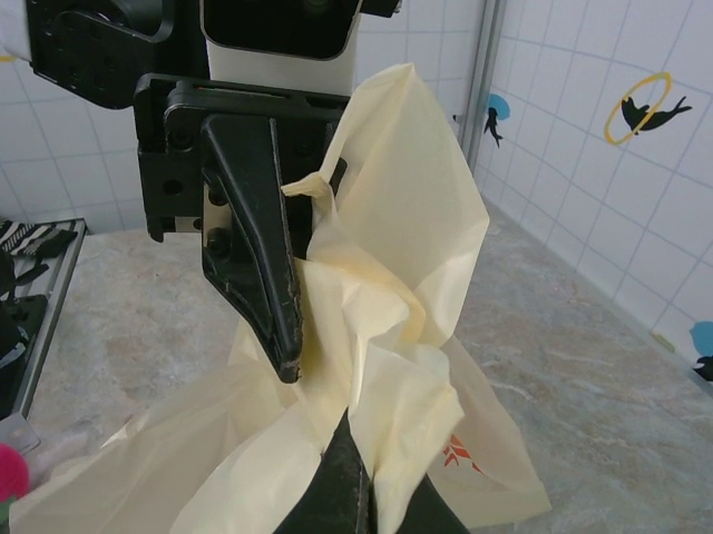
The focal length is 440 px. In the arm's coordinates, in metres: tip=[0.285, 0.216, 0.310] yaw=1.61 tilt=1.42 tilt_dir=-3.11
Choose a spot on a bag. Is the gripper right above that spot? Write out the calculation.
Bag: pixel (362, 294)
Going straight down, the gripper lands at: (370, 426)
Offset right in the picture ≈ -0.002 m
Offset up in the picture ≈ 0.033 m
Picture right, in the arm's axes = (cos(yaw), sin(yaw)) = (cos(1.61), sin(1.61)) = (-0.039, 0.999)
Picture up, in the arm's axes = (-sin(yaw), cos(yaw)) = (-0.999, -0.039)
Move = offset right × picture right + offset up × picture up = -0.002 × (-0.039, 0.999) + 0.033 × (-0.999, -0.039) = (-0.033, -0.003) m
New position = tip + move = (0.285, 0.216) + (-0.033, -0.003) = (0.252, 0.213) m
Length of the move = √((-0.033)² + (-0.003)²) = 0.033 m
Lined up (within 0.02 m)? 0.033 ≥ 0.02, so no
